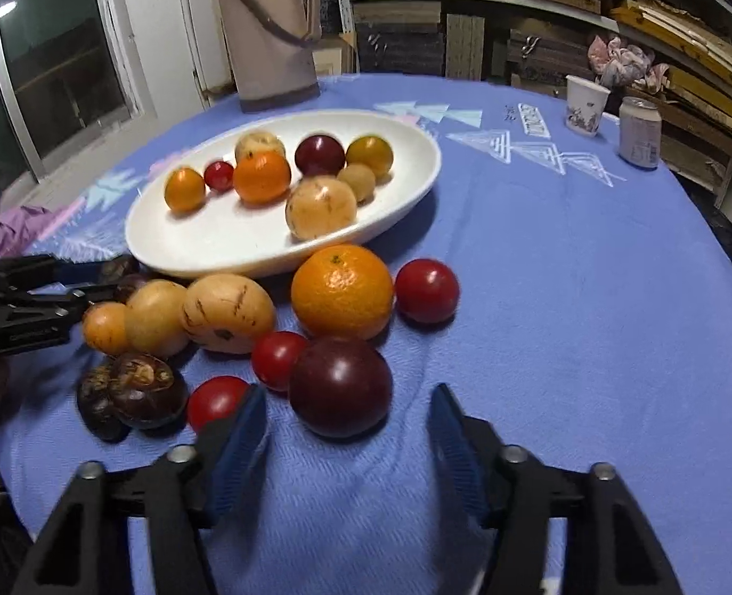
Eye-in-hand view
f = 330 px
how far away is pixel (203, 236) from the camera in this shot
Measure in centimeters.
22.3 centimeters
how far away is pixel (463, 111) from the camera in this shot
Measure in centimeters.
41.1 centimeters
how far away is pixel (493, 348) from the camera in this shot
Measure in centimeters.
15.0 centimeters
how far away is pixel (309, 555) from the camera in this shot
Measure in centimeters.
9.2 centimeters
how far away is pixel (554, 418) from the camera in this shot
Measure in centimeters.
12.2 centimeters
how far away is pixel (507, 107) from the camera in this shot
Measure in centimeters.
43.3 centimeters
